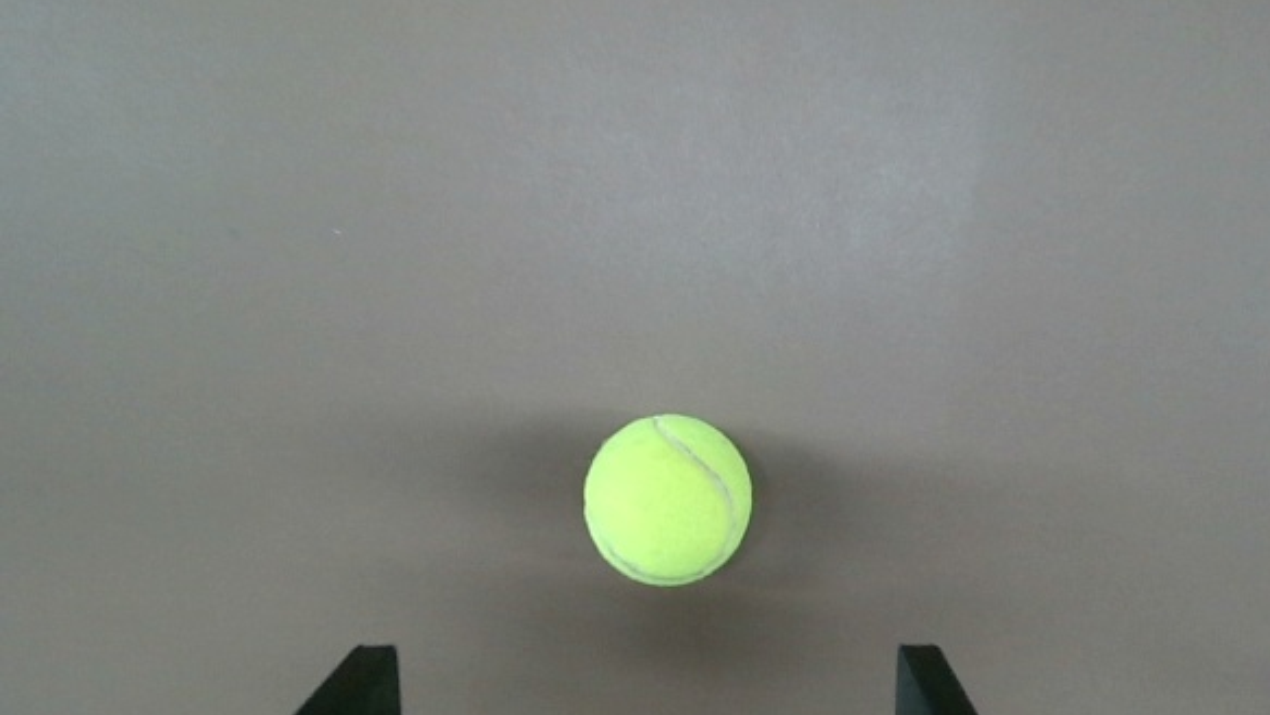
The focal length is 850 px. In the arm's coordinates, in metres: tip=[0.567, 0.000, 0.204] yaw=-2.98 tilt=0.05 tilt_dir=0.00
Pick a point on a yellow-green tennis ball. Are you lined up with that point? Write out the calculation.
Yellow-green tennis ball: pixel (665, 482)
Where the gripper would land: (699, 467)
Offset right in the image ≈ -0.013 m
Offset up in the image ≈ -0.005 m
Image right, in the arm's axes = (cos(yaw), sin(yaw)) = (cos(-2.98), sin(-2.98)) = (-0.987, -0.161)
Image up, in the arm's axes = (-sin(yaw), cos(yaw)) = (0.161, -0.987)
Move = offset right · image right + offset up · image up = -0.013 · (-0.987, -0.161) + (-0.005) · (0.161, -0.987) = (0.012, 0.007) m
Target = tip + move = (0.567, 0.000) + (0.012, 0.007) = (0.579, 0.007) m
Length of the move = √(0.012² + 0.007²) = 0.014 m
Lined up (within 0.02 m)? 0.014 < 0.02, so yes
